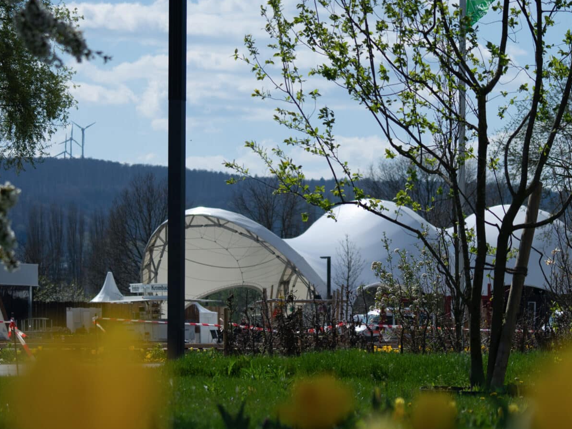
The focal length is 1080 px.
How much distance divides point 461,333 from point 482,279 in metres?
5.98

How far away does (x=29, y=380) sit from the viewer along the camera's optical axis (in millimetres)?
974

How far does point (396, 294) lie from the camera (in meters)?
18.0

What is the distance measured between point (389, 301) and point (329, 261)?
26.1 m

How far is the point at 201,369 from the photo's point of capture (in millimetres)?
11184

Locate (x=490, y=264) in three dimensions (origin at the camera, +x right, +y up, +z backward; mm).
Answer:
(1626, -394, -8497)

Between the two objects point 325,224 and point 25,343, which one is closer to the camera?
point 25,343

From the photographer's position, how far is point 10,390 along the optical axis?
109 cm

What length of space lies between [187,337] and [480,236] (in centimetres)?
2196

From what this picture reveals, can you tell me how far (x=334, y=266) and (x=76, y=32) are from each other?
4439cm

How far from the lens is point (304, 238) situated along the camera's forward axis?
5123cm

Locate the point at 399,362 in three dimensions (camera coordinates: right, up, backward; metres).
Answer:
(1.15, -1.50, -10.88)

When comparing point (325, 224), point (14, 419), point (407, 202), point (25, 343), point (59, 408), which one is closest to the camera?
point (59, 408)

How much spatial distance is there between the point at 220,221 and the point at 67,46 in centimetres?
3647

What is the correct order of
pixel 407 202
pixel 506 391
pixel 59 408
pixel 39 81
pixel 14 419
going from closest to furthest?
pixel 59 408 < pixel 14 419 < pixel 506 391 < pixel 407 202 < pixel 39 81

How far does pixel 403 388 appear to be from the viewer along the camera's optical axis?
8145 mm

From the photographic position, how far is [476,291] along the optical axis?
317 inches

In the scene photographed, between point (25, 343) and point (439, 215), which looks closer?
point (25, 343)

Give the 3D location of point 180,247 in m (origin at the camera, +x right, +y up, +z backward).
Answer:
(-1.01, -0.32, -10.63)

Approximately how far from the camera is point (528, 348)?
15.8 m

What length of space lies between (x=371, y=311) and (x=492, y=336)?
3147 cm

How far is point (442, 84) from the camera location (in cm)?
947

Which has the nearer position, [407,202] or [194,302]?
[407,202]
